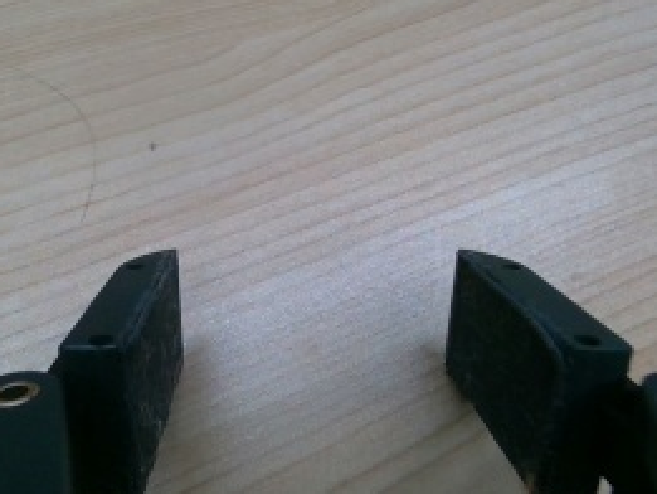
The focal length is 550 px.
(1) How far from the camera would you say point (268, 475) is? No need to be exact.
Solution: Estimated at 11 centimeters.
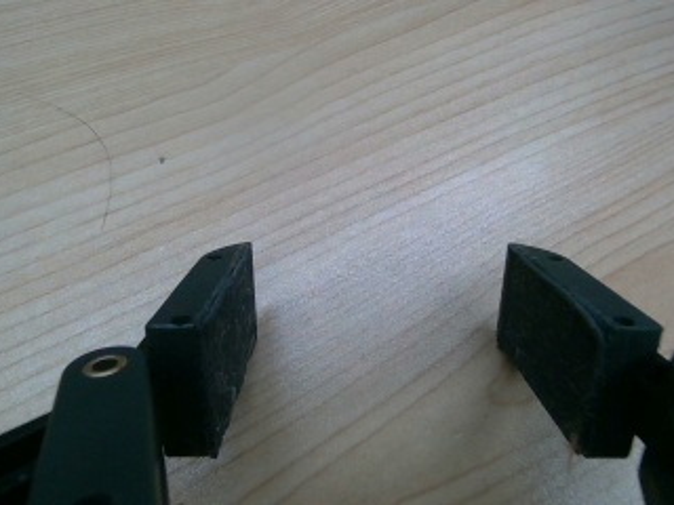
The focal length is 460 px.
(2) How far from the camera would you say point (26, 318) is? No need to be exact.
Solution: Estimated at 12 centimeters.
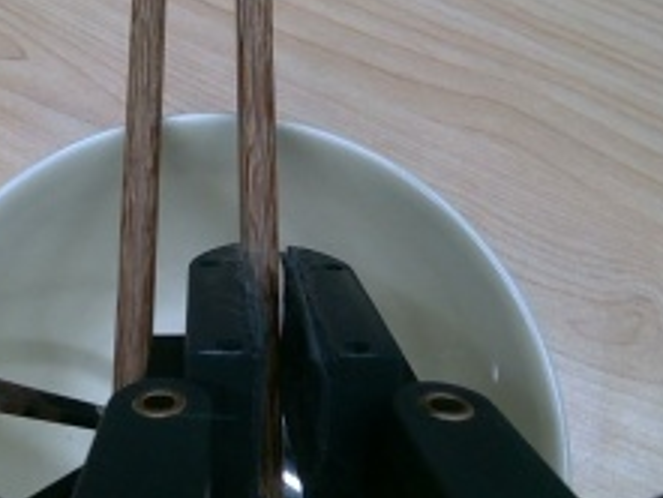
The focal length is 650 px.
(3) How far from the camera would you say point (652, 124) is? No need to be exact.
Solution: Estimated at 23 centimeters.
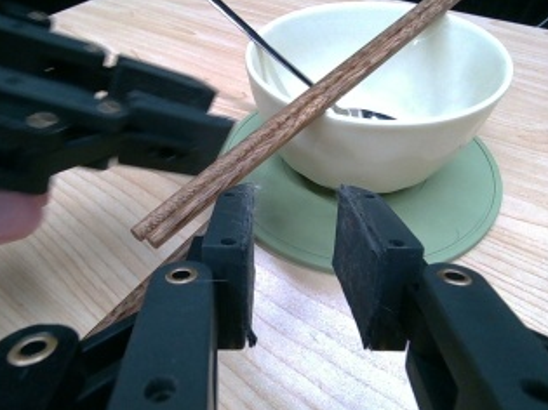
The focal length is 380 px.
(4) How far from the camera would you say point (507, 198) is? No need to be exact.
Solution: Estimated at 21 centimeters.
